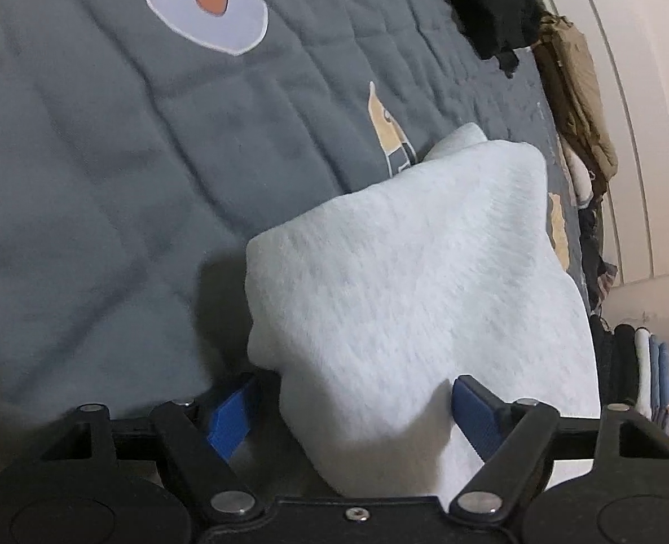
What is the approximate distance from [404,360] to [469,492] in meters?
0.072

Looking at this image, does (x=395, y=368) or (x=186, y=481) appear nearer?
(x=186, y=481)

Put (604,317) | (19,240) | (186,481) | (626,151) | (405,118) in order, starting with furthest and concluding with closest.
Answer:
(604,317) > (626,151) > (405,118) > (19,240) > (186,481)

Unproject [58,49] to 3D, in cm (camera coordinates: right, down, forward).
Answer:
(-8.6, -6.9, 9.6)

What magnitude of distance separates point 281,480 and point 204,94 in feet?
0.489

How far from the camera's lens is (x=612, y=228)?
156.6cm

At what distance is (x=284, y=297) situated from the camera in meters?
0.121

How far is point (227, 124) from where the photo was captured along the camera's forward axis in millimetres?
151

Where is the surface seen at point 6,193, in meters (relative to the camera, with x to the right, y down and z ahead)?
(-0.087, -0.021, 0.085)

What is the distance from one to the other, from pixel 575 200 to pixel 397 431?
1424 mm

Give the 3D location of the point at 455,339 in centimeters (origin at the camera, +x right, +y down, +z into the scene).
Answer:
(4.5, 2.5, 15.3)

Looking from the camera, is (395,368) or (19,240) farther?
(395,368)

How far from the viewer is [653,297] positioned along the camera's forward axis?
5.457 ft

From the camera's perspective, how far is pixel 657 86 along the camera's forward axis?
3.872 ft

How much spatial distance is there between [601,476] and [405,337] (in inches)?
3.27

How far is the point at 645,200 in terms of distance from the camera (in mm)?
1439

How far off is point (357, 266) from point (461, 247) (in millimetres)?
63

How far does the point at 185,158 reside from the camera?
136 millimetres

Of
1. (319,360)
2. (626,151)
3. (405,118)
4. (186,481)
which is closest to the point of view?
(186,481)

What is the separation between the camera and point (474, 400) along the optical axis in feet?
0.409

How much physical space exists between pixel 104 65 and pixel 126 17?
24 millimetres

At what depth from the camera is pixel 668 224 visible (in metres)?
1.439

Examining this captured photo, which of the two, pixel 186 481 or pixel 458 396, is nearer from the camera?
pixel 186 481
